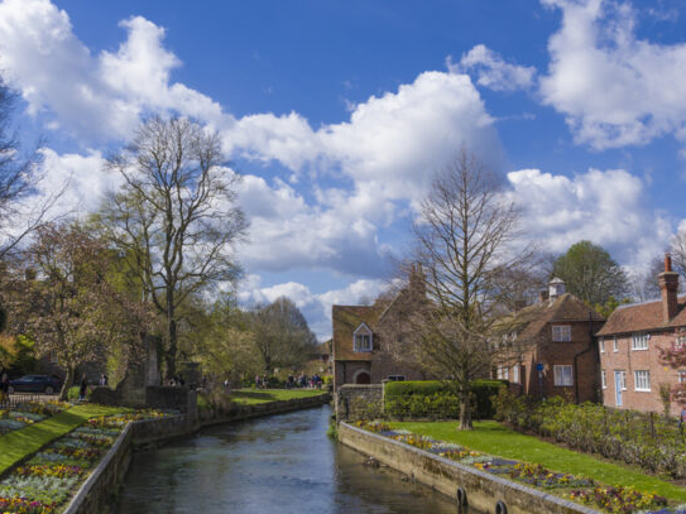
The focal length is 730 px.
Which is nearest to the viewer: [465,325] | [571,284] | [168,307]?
[465,325]

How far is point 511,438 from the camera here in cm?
3168

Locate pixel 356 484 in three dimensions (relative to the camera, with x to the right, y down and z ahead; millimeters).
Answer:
(466, 8734, 28104)

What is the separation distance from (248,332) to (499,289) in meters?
30.9

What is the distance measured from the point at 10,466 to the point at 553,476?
15454 mm

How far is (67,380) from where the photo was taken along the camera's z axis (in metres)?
40.8

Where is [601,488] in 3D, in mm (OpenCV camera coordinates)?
(6542, 5920, 19416)

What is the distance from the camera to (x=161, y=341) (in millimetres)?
47518

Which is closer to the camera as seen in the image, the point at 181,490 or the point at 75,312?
the point at 181,490

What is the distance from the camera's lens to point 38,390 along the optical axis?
2040 inches

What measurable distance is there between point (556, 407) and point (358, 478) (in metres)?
9.57

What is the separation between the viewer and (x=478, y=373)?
126 feet

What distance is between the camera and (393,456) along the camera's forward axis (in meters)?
32.4

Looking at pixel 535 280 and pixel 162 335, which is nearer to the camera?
pixel 535 280

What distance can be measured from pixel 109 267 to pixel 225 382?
2001cm

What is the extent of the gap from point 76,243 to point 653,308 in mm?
33808

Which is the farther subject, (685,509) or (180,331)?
(180,331)

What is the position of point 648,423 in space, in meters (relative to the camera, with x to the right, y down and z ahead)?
(9.91, 5.48, 25.07)

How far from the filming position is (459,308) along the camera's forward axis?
124 ft

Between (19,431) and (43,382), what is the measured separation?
90.7 ft

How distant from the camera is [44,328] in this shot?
38446 mm

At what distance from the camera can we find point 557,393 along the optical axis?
49744mm

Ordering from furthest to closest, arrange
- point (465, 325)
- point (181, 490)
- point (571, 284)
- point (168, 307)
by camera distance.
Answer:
point (571, 284)
point (168, 307)
point (465, 325)
point (181, 490)
